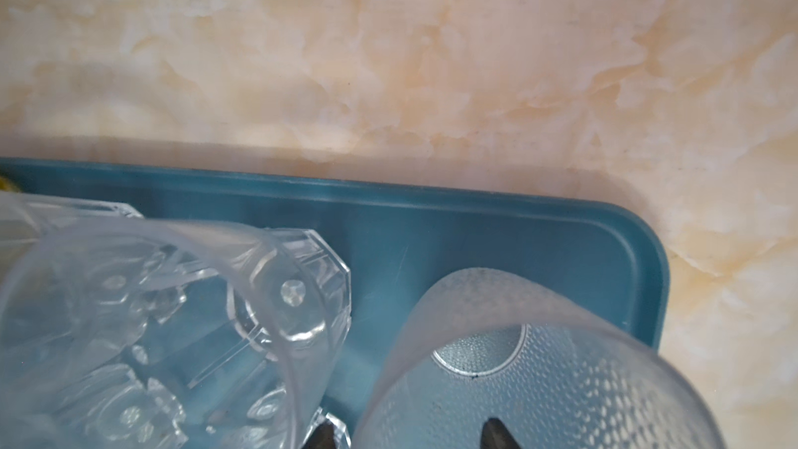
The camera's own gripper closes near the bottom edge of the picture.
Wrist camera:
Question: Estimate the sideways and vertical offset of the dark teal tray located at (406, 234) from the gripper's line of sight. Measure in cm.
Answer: Translate 0.1 cm to the right and 2.1 cm up.

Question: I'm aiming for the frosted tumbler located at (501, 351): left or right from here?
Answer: It's right for the frosted tumbler located at (501, 351).

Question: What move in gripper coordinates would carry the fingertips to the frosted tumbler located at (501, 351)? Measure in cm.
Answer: In the gripper's frame, the offset from the fingertips to the frosted tumbler located at (501, 351) is 4.7 cm to the right, 2.5 cm down and 5.9 cm forward.

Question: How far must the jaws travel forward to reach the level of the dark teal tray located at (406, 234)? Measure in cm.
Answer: Approx. 8.3 cm.

